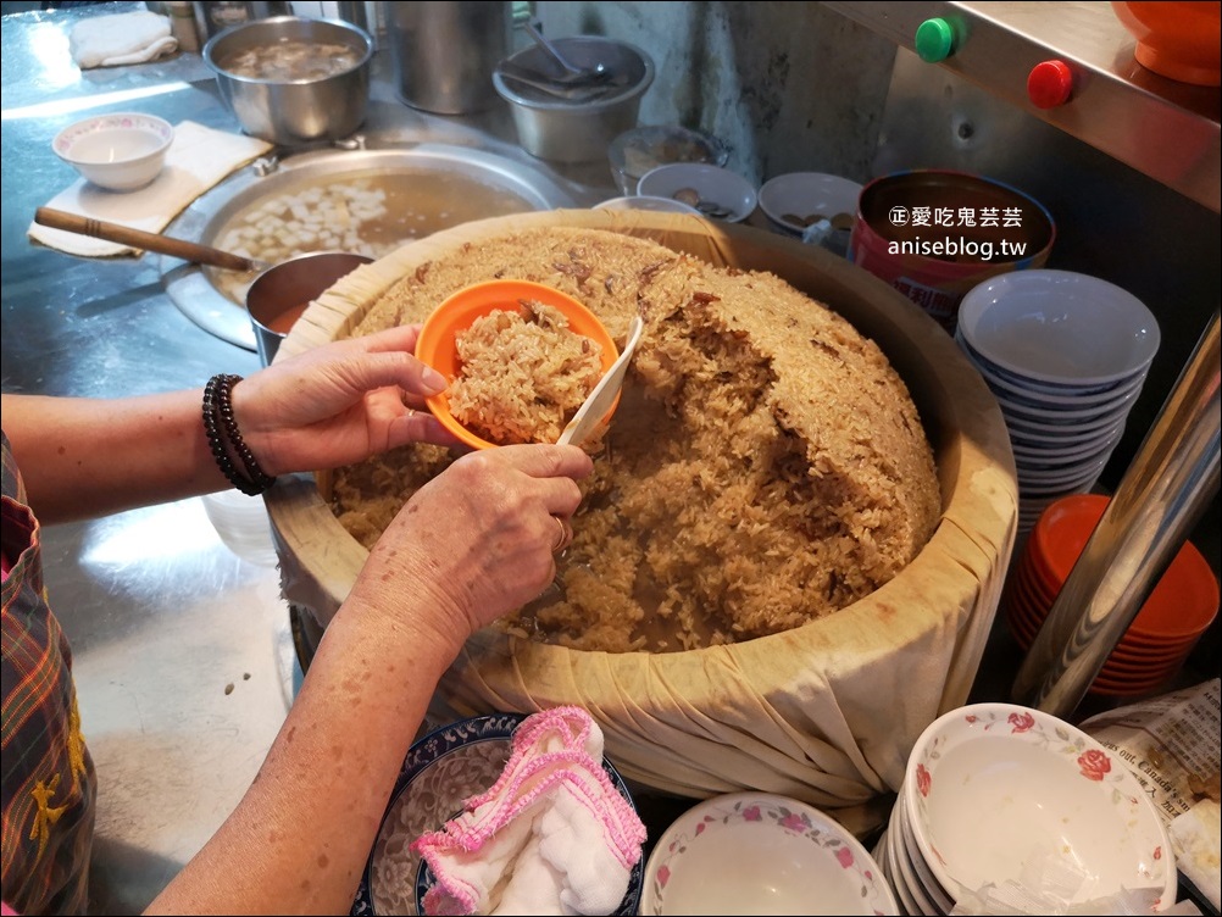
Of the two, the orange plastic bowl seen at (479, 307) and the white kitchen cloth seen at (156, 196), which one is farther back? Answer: The white kitchen cloth
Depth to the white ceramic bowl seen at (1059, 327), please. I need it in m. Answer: About 0.833 m
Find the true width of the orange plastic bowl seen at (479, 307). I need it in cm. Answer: About 11.5 cm
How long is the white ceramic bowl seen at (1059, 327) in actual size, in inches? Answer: About 5.5 in
